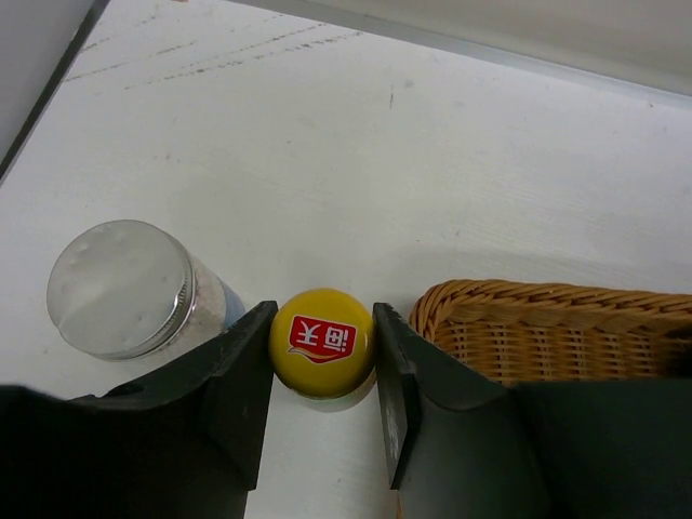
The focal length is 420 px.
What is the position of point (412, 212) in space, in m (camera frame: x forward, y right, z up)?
(0.340, 0.060, 0.043)

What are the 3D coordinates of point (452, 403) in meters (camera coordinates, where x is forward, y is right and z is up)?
(0.063, 0.017, -0.021)

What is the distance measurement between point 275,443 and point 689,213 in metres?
0.37

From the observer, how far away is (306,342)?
0.389ft

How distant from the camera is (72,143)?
0.36 m

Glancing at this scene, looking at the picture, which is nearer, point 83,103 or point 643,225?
point 643,225

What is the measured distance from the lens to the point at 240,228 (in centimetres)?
33.7

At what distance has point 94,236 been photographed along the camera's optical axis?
17.6 cm

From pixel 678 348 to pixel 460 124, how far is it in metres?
0.24

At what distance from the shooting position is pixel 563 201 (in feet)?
1.12

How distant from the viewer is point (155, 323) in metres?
0.17

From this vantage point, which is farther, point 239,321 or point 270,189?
point 270,189

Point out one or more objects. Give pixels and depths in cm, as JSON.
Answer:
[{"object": "jar", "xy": [124, 287], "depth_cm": 17.0}, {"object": "small bottle", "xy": [322, 341], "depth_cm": 11.9}]

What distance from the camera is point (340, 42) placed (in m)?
0.39

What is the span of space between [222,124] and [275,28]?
11.3cm

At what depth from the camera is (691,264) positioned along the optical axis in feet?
1.07

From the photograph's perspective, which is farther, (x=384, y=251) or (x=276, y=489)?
(x=384, y=251)

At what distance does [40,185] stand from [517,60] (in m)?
0.43
